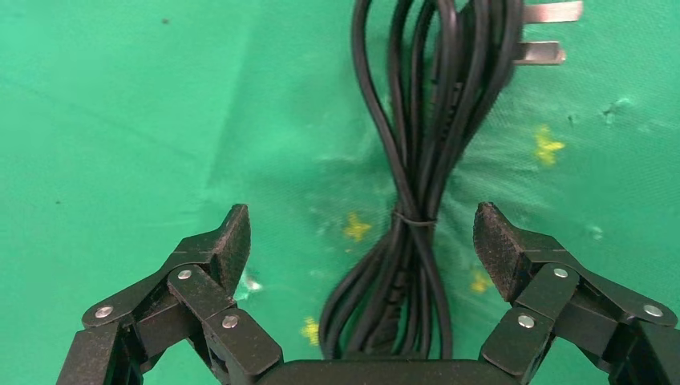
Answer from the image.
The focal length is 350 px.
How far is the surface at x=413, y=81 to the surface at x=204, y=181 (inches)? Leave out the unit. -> 4.8
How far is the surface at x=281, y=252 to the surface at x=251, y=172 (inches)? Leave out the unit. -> 1.9
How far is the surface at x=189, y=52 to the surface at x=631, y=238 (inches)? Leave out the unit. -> 9.1
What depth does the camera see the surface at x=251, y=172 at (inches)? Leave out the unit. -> 7.4
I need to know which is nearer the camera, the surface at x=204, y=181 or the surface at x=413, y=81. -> surface at x=413, y=81
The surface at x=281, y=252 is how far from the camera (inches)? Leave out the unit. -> 7.7
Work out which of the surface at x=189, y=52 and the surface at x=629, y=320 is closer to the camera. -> surface at x=629, y=320
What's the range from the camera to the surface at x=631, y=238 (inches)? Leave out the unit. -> 6.2
